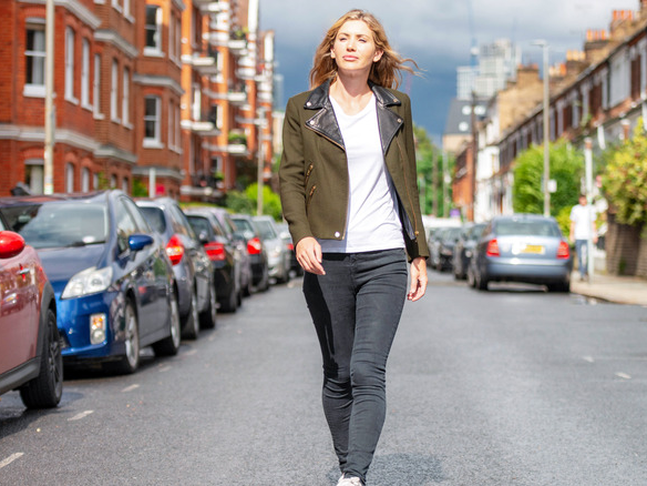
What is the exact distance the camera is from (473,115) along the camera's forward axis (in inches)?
2733

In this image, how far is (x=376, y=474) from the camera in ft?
20.0

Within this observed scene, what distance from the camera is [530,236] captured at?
23.8 meters

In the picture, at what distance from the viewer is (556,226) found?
80.9 feet

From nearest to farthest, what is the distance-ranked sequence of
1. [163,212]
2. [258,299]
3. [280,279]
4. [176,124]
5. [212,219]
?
1. [163,212]
2. [212,219]
3. [258,299]
4. [280,279]
5. [176,124]

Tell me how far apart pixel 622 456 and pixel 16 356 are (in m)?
3.74

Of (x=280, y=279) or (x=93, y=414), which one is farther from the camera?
(x=280, y=279)

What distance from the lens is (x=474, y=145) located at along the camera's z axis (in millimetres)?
63261

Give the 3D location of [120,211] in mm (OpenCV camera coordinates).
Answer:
(-1920, -298, 11490)

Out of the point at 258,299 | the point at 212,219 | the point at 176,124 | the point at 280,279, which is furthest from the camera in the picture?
the point at 176,124

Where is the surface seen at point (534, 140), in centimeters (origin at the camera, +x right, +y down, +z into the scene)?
(1228, -597, 7056)

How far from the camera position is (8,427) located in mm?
7769

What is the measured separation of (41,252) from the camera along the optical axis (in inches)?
414

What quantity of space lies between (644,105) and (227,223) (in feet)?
69.9

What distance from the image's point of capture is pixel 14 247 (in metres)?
7.31

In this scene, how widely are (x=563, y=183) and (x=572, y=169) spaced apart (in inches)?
28.3

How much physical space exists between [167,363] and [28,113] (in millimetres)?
20920

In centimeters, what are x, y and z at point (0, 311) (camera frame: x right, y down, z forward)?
(-195, 41, 734)

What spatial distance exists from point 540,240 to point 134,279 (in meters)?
14.1

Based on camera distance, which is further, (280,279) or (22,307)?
(280,279)

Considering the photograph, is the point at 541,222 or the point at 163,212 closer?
the point at 163,212

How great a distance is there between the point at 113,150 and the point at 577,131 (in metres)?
25.7

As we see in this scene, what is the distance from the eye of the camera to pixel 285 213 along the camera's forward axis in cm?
490
